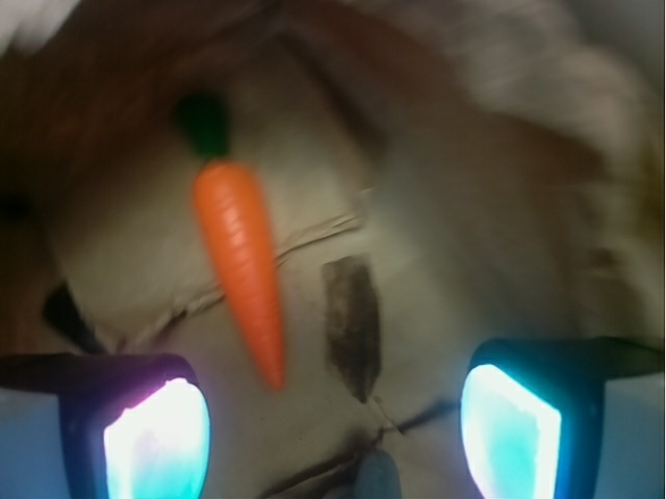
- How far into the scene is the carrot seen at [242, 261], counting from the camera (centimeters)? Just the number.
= 16
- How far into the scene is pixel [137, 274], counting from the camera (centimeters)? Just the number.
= 17
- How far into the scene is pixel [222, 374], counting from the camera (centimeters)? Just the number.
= 17
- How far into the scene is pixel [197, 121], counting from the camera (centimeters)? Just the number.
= 17
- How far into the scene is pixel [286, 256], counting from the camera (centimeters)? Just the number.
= 17
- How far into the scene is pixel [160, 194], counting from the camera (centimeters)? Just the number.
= 17
